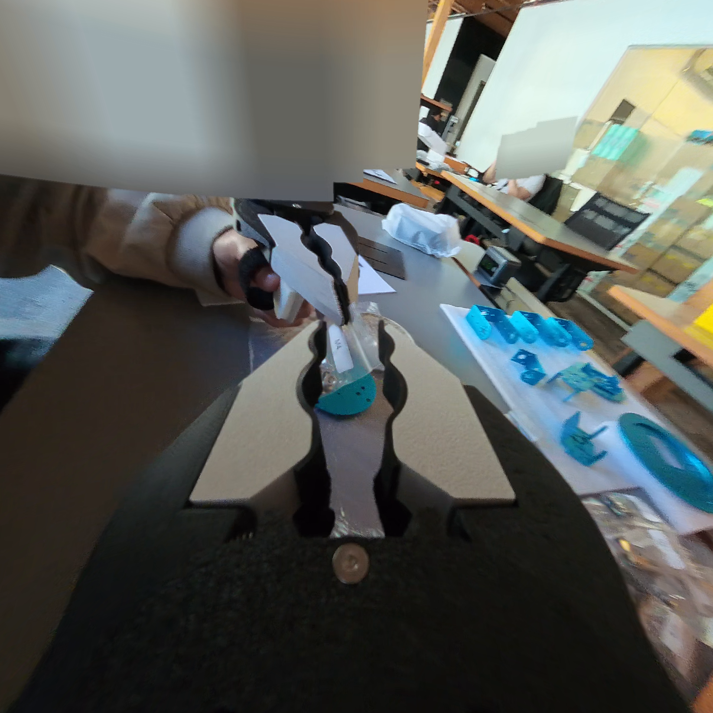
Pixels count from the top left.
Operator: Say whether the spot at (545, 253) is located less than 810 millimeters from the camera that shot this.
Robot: no
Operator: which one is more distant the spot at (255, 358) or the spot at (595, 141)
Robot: the spot at (595, 141)
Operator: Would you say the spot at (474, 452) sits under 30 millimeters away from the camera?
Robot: no
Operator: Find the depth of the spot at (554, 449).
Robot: 321 millimeters
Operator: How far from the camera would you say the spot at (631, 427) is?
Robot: 361 millimeters
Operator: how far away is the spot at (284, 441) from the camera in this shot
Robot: 76 millimeters
